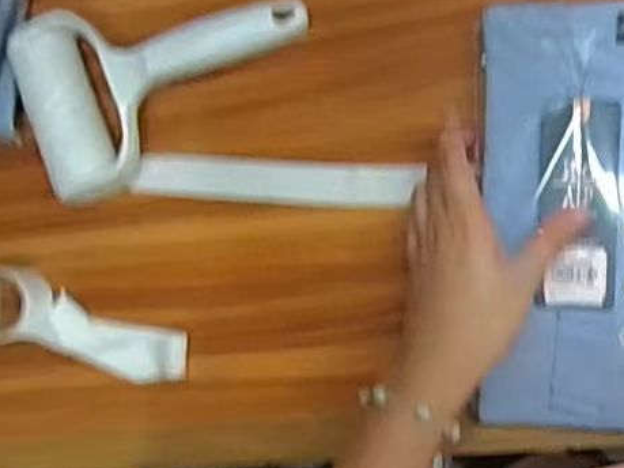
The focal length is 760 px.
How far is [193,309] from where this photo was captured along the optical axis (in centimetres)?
55.5

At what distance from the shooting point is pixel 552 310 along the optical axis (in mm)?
412

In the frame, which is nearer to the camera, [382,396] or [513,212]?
[382,396]

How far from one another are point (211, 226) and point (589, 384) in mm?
286

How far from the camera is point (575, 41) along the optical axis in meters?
0.42

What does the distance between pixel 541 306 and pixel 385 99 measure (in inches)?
7.61

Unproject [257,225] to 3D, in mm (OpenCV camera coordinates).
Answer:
(-35, -6, 564)

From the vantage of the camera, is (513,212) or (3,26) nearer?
(513,212)

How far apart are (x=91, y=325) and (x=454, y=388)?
279 millimetres

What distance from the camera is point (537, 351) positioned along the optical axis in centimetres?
41.8

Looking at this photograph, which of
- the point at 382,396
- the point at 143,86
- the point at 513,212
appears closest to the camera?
the point at 382,396

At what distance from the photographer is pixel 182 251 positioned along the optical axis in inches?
22.08

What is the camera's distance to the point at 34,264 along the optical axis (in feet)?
1.84

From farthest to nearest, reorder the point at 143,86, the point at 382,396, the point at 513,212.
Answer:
the point at 143,86 → the point at 513,212 → the point at 382,396

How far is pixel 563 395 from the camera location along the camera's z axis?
1.372ft

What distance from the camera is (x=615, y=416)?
0.41m

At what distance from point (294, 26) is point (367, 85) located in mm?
66

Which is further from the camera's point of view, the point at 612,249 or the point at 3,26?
the point at 3,26

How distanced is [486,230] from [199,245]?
0.24 metres

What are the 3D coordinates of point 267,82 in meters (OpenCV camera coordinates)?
(-0.027, -0.105, 0.544)

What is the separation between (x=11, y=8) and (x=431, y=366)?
367mm

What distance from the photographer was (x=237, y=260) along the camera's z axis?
55.9 cm

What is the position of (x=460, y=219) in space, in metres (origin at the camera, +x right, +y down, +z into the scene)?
(0.079, -0.008, 0.394)
